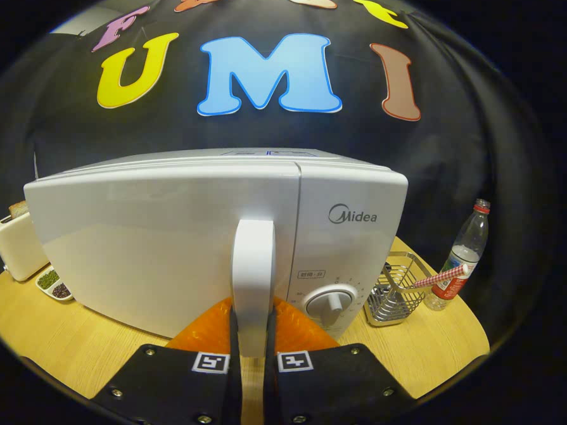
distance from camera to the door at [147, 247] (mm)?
Approx. 111 millimetres.
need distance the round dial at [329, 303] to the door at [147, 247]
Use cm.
Approx. 13 centimetres.
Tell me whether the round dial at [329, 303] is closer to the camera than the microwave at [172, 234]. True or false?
False.
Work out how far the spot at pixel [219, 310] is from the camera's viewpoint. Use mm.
Approx. 107 millimetres.
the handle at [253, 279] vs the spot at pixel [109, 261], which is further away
The spot at pixel [109, 261].
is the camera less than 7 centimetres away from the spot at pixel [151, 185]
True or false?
False.
